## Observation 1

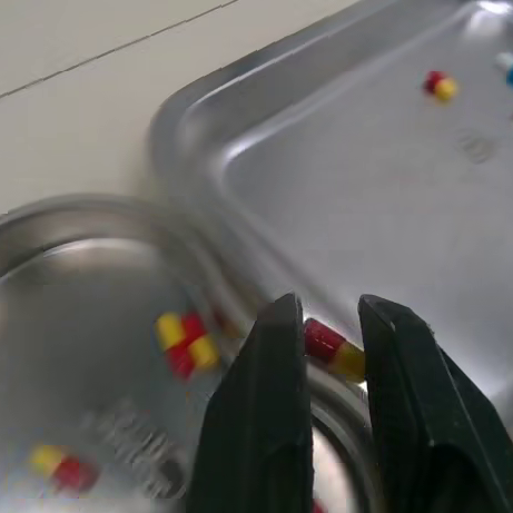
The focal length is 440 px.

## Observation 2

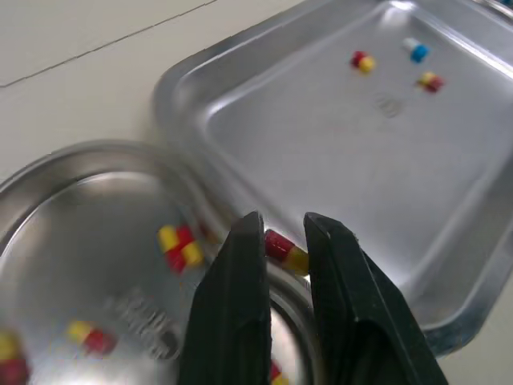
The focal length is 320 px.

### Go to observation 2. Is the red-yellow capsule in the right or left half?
left

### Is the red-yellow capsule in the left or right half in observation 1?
left

